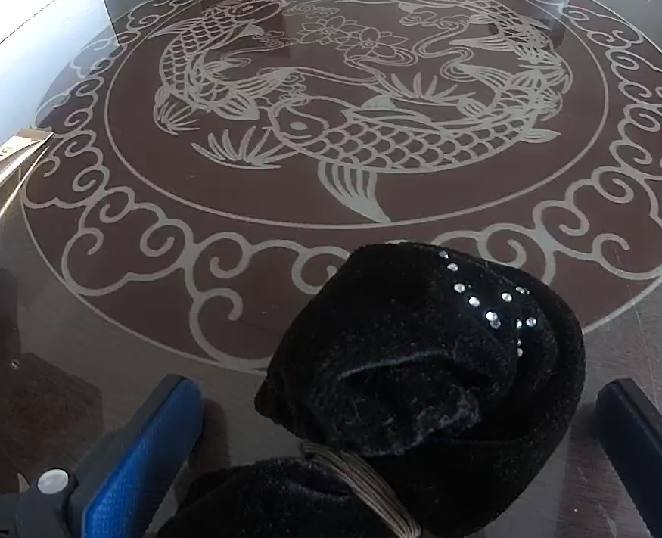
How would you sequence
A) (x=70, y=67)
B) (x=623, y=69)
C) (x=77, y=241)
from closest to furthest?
(x=77, y=241) < (x=623, y=69) < (x=70, y=67)

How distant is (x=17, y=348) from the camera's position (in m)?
0.136

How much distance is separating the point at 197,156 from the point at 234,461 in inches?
4.58

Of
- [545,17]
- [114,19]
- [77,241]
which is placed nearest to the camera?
[77,241]

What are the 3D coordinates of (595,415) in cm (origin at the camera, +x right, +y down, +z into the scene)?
(6.6, 3.9, 10.2)

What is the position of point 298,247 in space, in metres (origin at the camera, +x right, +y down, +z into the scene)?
(-0.010, -0.007, 0.145)

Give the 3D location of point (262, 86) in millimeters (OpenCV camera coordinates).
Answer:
(-33, -81, 197)

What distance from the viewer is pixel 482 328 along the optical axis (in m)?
0.083

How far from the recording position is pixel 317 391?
3.32 inches

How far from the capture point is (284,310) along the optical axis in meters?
0.133

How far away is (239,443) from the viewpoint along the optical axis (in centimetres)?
11.4

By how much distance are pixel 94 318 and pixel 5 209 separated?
0.093m

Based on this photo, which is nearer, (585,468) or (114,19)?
(585,468)

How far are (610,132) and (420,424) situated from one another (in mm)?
153

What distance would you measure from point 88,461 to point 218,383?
0.049 metres

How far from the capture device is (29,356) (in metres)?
0.134

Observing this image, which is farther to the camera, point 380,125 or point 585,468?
point 380,125

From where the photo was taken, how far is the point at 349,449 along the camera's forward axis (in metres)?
0.082

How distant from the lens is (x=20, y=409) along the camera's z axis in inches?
4.86

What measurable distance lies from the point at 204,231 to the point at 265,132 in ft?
0.168

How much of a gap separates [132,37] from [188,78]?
0.288 feet

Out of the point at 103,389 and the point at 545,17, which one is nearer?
the point at 103,389

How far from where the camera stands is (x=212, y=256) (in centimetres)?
14.7
